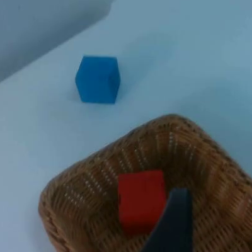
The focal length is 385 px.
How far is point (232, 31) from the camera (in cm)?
67.8
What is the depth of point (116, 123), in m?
0.55
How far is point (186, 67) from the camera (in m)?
0.62
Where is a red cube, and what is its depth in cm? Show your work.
Pixel: (139, 201)
Opposite edges: (139, 171), (145, 234)
Apparent size = √((145 − 139)² + (234 − 171)²) = 63 px
Real size ≈ 7.0 cm
Depth = focal length × real size ÷ apparent size = 385 × 7.0 ÷ 63 = 42.8 cm
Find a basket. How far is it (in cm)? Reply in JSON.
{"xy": [232, 177], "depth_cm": 42.1}
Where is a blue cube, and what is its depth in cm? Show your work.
Pixel: (98, 80)
Opposite edges: (97, 103), (98, 56)
Apparent size = √((98 − 97)² + (103 − 56)²) = 47 px
Real size ≈ 6.9 cm
Depth = focal length × real size ÷ apparent size = 385 × 6.9 ÷ 47 = 56.5 cm
